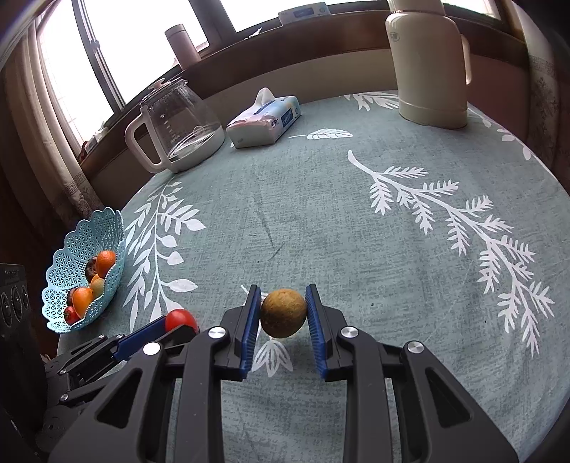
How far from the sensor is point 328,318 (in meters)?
0.091

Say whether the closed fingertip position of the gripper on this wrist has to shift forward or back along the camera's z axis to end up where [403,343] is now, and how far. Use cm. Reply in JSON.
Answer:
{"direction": "back", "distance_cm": 2.7}

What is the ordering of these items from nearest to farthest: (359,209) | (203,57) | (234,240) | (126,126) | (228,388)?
(228,388) → (359,209) → (234,240) → (203,57) → (126,126)

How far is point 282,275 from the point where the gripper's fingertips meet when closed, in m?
0.037

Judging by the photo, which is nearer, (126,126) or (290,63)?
(290,63)

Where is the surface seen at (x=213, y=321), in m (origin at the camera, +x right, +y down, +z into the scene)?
(-0.055, 0.069, 0.158)

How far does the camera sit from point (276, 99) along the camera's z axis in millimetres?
369

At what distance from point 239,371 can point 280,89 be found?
597mm

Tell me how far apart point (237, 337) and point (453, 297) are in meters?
0.130

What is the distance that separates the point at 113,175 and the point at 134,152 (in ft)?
1.931

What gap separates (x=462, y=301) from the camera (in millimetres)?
100

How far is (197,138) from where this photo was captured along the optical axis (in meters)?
0.405

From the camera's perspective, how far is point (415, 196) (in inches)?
6.64

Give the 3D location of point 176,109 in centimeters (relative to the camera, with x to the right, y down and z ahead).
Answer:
(-21.7, -25.6, 35.6)

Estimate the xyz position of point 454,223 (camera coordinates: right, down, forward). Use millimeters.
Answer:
(137, -10, 137)

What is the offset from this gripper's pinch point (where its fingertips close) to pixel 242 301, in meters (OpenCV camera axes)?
(-0.033, 0.015, 0.032)

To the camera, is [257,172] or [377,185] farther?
[257,172]

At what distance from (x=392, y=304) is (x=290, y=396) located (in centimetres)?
8.4

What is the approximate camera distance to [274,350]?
0.420 feet

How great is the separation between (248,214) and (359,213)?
0.115 m

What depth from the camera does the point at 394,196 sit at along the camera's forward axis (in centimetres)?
17.6

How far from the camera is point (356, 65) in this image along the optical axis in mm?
403

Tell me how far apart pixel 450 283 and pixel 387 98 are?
0.397m

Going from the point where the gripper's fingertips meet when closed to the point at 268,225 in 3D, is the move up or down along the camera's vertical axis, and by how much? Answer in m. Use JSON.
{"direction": "up", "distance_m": 0.045}

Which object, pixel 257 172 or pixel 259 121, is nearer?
pixel 257 172

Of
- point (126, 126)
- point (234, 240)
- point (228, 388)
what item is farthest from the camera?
point (126, 126)

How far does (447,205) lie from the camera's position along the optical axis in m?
0.149
